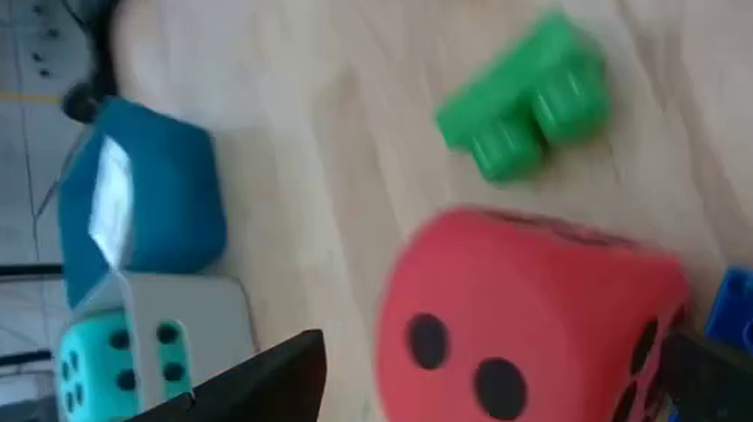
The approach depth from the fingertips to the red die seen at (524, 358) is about 10 millimetres.
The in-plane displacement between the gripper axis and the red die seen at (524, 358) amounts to 10 millimetres right and 10 millimetres down.
